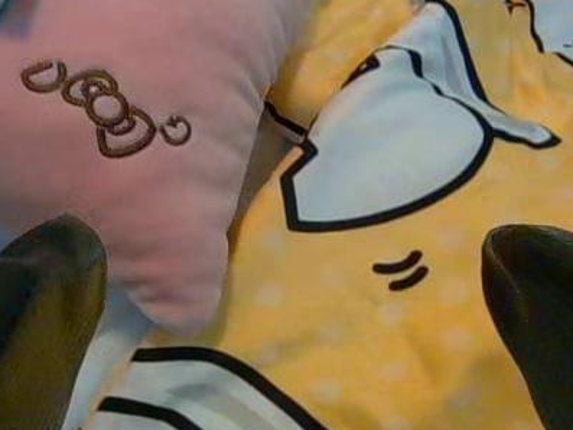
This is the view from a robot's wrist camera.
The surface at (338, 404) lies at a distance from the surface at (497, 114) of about 0.175 metres.
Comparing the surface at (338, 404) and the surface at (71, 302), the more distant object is the surface at (338, 404).
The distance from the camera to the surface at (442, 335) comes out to 0.253 metres.
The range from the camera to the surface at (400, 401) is 0.244 metres.
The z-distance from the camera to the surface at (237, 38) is 0.246 metres.
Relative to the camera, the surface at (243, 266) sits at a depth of 0.264 metres.
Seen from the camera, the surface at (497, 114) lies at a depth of 0.318 metres.
